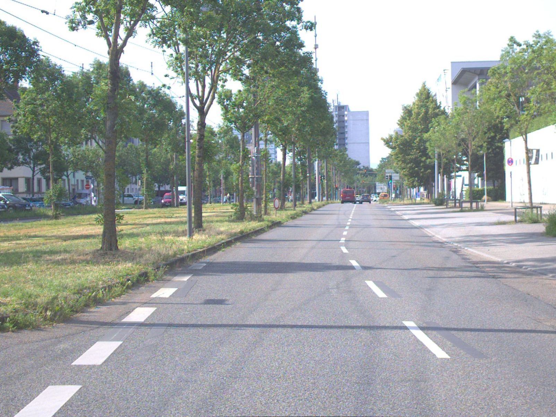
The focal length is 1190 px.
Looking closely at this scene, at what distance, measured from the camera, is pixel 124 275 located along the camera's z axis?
1918 centimetres

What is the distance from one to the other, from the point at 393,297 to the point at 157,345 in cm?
616

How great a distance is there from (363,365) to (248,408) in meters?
2.36

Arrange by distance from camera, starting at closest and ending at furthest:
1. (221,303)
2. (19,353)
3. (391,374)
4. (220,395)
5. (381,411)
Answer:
(381,411)
(220,395)
(391,374)
(19,353)
(221,303)

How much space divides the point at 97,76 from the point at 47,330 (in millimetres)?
63203

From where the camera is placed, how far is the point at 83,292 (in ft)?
52.6

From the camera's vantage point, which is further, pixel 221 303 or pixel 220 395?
pixel 221 303

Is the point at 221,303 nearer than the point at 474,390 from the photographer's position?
No

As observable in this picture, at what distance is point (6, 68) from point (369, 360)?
133 ft

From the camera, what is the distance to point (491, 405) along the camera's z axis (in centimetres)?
861

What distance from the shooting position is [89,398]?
358 inches

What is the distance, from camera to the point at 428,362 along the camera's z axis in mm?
10814

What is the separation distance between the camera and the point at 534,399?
29.7 feet

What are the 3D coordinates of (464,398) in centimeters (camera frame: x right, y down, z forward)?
(142, 143, 900)

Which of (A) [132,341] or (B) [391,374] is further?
(A) [132,341]

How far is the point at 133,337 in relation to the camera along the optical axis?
12764mm

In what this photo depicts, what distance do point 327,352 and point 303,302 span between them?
16.9 feet

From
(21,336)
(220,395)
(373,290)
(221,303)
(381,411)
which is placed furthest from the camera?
(373,290)

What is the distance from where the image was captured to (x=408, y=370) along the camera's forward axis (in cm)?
1045

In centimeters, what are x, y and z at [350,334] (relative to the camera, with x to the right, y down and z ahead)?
(80, 137, 1312)

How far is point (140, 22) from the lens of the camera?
23.2 meters

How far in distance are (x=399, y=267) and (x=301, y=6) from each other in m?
12.1

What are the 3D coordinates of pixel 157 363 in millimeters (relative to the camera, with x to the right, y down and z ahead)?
(-1101, 1408, 10910)
